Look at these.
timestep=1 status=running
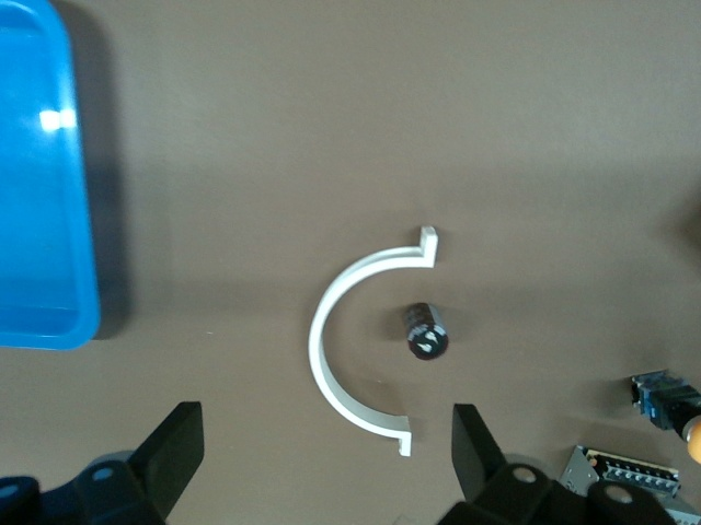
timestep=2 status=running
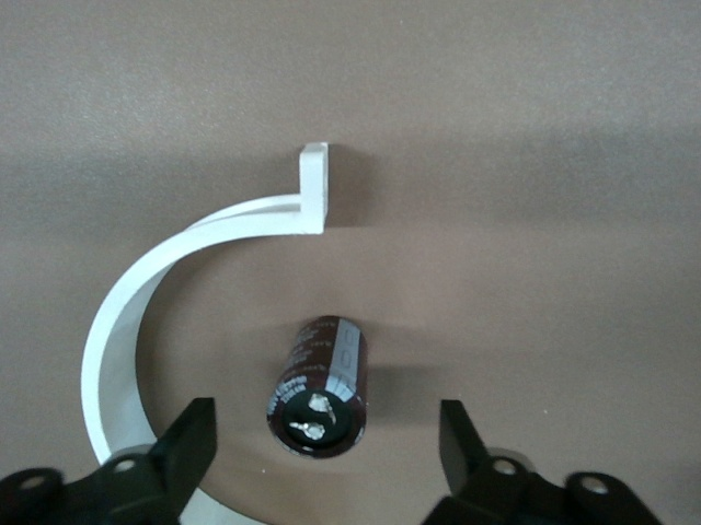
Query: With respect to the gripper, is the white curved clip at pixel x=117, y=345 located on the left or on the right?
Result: Left, that's it.
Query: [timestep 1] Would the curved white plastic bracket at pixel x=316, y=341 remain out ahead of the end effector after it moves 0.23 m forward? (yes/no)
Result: no
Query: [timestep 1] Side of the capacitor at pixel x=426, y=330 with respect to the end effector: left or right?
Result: Should be right.
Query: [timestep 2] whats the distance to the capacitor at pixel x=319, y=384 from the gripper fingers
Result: roughly 0.050 m
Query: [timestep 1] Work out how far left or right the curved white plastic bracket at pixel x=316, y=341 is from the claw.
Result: 0.019 m to the left, more or less.
